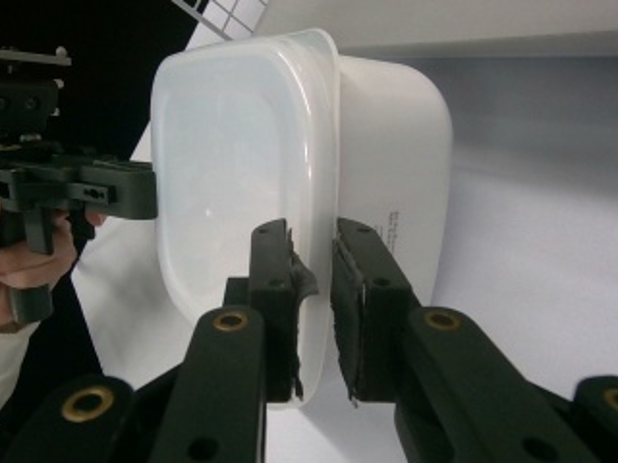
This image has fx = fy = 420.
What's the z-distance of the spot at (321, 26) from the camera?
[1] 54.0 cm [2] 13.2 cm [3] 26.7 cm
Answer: [3] 26.7 cm
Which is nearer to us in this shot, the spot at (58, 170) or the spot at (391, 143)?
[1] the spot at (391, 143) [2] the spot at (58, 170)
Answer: [1] the spot at (391, 143)
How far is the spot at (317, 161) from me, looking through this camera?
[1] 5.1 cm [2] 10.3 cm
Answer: [2] 10.3 cm
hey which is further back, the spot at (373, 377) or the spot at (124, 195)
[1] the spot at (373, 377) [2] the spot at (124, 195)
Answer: [2] the spot at (124, 195)
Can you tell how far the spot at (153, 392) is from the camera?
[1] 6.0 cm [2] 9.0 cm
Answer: [1] 6.0 cm
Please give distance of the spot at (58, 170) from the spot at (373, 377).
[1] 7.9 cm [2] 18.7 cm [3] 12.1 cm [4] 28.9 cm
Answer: [2] 18.7 cm
